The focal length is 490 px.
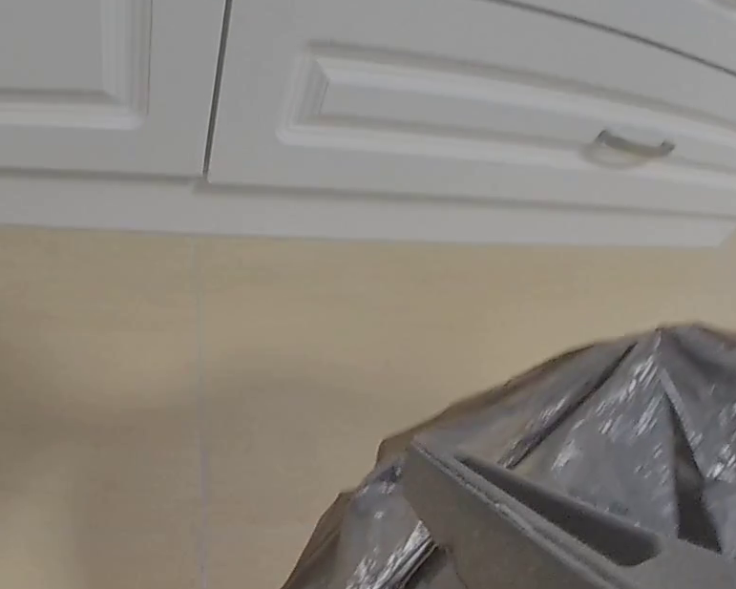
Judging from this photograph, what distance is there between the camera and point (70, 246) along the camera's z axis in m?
0.382

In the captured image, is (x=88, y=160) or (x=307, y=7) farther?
(x=88, y=160)

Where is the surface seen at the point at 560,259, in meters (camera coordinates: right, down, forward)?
(0.228, -0.036, 0.603)

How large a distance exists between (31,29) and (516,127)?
38.0 cm

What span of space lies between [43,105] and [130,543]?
30.8 cm

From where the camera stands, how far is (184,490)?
319mm

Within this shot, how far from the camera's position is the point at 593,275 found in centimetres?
60.8

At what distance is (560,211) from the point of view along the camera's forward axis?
0.552 m

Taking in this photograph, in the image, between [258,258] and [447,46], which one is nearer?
[447,46]

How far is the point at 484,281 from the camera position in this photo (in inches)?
21.19

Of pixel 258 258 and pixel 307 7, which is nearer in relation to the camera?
pixel 307 7

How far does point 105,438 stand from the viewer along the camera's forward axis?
0.314m

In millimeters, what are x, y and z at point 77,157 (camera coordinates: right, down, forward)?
(-212, -101, 315)

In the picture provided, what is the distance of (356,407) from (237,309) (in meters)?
0.127

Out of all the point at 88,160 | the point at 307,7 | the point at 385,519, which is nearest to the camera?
the point at 385,519

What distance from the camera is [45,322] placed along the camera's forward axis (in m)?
0.337

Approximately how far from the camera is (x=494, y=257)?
0.563 meters

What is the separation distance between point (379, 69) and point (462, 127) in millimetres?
99

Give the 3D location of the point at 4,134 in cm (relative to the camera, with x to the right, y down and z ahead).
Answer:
(-25.5, -11.2, 27.5)

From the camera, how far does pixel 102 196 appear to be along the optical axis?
0.365 m

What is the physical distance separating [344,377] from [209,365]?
4.34 inches

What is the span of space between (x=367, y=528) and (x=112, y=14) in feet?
0.958

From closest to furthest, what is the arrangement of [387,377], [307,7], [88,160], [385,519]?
[385,519]
[307,7]
[88,160]
[387,377]
